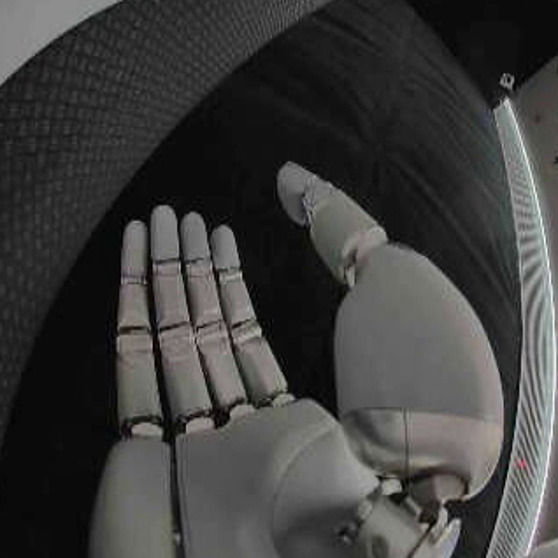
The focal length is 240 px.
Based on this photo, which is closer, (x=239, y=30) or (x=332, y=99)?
(x=239, y=30)

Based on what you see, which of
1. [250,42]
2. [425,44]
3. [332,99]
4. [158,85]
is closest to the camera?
[158,85]

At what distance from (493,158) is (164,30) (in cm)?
202.7

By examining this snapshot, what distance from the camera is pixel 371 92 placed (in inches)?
33.51

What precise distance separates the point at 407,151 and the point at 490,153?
3.468 feet

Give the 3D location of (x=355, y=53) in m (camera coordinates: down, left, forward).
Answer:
(-0.849, -0.347, 0.878)

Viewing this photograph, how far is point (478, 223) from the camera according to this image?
3.095ft

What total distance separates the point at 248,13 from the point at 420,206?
0.851 meters

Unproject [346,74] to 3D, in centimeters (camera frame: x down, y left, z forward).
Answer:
(-69.0, -27.6, 82.5)

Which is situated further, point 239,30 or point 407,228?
point 407,228

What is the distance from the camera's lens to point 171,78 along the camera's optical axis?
176mm

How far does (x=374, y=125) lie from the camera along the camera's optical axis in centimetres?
81.7

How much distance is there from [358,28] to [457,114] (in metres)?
0.770

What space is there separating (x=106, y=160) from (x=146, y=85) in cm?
6.0

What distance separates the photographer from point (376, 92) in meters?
0.864

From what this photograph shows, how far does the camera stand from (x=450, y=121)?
3.408 feet

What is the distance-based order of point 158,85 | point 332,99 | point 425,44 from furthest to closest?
point 425,44 > point 332,99 > point 158,85

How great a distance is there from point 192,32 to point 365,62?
1087 mm

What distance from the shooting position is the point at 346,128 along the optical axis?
76.5 centimetres

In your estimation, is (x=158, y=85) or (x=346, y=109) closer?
(x=158, y=85)

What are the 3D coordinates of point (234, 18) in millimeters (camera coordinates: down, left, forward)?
(-228, 54, 197)

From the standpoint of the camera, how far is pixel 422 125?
36.56 inches

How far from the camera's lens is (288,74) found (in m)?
0.729
